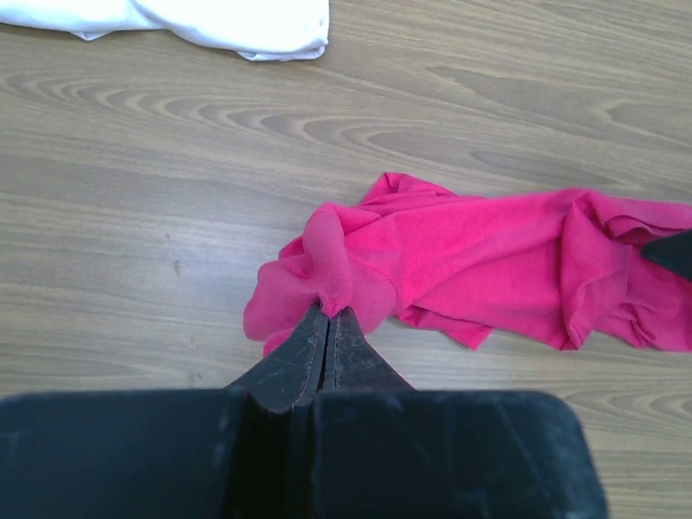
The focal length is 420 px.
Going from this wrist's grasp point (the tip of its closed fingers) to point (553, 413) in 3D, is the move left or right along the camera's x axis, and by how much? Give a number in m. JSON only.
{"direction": "right", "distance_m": 0.022}

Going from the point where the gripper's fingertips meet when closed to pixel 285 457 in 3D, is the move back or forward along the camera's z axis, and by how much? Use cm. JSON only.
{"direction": "back", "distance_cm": 9.6}

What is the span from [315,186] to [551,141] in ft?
0.760

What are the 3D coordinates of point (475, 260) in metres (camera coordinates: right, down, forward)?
(0.096, -0.004, 0.323)

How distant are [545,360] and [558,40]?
31.0cm

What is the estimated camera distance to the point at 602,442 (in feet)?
1.255

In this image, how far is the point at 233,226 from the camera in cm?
34.0

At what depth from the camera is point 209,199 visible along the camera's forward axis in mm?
339

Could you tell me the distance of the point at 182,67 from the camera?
1.128 ft

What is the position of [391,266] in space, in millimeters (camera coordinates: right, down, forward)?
(31, 1, 303)

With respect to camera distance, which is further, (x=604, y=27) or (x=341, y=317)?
(x=604, y=27)

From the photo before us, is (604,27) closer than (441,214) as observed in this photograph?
No

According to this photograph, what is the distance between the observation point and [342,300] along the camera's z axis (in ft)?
0.504

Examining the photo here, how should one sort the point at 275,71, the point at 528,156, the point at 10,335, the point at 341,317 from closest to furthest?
the point at 341,317
the point at 10,335
the point at 275,71
the point at 528,156

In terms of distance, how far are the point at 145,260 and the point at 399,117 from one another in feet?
0.799

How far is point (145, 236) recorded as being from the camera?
32.8cm

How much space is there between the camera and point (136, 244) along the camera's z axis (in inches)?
12.85

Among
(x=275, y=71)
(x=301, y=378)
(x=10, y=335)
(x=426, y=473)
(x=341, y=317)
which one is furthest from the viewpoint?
(x=275, y=71)

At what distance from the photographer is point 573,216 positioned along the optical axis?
351 mm

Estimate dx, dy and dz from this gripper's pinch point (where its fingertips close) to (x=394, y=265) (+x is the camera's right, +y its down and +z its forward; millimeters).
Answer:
(38, -16, 154)

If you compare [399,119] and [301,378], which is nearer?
[301,378]

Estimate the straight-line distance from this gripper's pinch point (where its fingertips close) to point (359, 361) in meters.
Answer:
0.060

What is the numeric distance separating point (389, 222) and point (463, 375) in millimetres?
154

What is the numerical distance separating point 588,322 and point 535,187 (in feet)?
0.425

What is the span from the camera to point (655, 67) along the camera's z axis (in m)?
0.429

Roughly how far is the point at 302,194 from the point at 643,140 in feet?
1.138

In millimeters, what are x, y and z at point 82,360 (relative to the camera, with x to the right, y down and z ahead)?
(-199, 71, 313)
